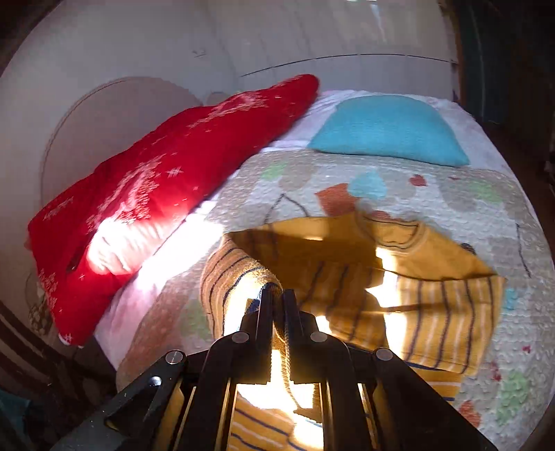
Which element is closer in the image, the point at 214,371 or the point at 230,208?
the point at 214,371

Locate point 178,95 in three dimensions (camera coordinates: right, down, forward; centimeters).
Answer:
(-74.8, -112.4, 126.2)

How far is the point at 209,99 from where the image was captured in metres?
1.562

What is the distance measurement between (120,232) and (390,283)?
1.915 ft

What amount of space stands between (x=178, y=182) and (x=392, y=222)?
0.506m

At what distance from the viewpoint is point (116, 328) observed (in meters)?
0.382

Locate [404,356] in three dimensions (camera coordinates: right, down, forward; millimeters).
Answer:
(155, 140, 190)

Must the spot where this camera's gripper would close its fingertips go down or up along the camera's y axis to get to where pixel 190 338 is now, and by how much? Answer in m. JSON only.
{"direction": "down", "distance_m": 0.140}

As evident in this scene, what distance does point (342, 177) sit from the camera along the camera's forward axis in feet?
1.541

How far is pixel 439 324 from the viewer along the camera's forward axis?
19.2 centimetres

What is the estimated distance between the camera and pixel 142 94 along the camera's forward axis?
997mm

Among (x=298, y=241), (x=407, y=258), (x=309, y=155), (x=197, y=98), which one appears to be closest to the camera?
(x=407, y=258)

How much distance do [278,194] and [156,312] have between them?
15.38 inches

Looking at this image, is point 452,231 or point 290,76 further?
point 290,76

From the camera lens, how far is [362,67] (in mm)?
1272

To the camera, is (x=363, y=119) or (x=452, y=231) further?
(x=363, y=119)

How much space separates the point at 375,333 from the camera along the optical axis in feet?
0.743

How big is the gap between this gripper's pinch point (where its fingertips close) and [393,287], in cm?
22.6

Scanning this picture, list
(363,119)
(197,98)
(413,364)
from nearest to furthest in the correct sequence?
1. (413,364)
2. (363,119)
3. (197,98)

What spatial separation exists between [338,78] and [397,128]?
5.294 ft

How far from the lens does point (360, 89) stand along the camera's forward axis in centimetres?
145.2

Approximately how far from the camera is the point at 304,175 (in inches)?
20.31

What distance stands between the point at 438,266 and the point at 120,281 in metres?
0.688

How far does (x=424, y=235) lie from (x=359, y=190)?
18.6 cm

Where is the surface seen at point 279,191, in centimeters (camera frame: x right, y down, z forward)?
(1.4, -11.7, 51.4)

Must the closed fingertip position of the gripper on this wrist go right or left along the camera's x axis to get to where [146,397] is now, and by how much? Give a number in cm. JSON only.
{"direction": "left", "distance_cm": 4.1}

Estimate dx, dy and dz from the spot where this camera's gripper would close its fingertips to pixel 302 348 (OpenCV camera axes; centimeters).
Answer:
(0.9, 0.2, -6.1)
